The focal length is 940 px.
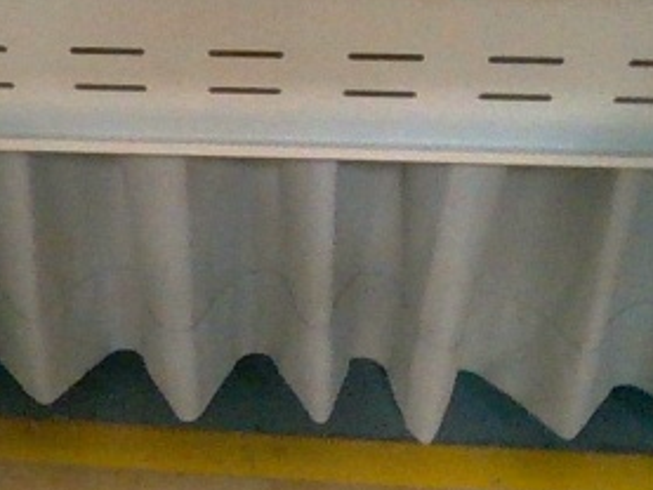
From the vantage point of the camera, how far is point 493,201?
0.723m

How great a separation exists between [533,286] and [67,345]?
393 millimetres

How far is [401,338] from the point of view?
80.7 centimetres

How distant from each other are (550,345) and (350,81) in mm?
310

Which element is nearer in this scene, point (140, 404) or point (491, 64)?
point (491, 64)

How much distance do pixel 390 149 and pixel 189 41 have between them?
16.1cm

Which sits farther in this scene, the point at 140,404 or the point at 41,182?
the point at 140,404

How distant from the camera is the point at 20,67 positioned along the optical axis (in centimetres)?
61.1

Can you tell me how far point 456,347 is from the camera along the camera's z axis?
0.788 meters

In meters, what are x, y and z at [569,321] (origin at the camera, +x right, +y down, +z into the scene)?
(0.190, 0.060, 0.792)

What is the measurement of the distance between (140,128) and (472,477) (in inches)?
15.62

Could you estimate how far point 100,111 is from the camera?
640 mm

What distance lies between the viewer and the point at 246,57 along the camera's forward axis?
62.4 centimetres

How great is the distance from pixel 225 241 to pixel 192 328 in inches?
3.08

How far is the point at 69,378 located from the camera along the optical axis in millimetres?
814

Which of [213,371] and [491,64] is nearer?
[491,64]

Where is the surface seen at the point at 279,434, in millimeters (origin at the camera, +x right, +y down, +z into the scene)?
(-42, 161, 817)

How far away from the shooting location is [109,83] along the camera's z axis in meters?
0.627

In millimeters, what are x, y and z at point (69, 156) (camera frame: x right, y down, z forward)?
(-199, -68, 710)

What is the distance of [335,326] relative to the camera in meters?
0.813

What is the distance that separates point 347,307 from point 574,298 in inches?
7.01
